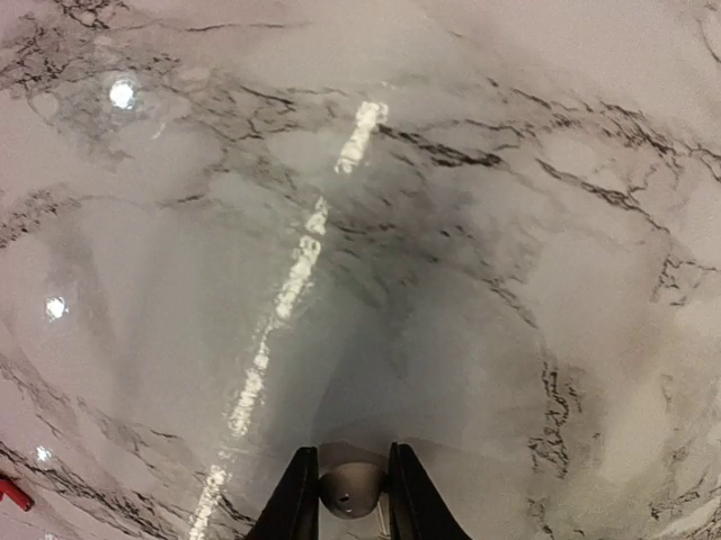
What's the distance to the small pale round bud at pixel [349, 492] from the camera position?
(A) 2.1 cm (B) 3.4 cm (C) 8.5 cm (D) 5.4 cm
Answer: C
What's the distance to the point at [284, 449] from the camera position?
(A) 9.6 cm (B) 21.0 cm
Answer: A
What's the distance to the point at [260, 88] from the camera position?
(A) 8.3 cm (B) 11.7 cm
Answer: A
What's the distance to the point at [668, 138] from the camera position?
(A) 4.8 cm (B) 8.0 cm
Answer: B
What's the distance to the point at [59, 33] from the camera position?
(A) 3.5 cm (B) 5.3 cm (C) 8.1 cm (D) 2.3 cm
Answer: C
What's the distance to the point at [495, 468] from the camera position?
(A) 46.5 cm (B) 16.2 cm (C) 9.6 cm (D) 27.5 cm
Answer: C
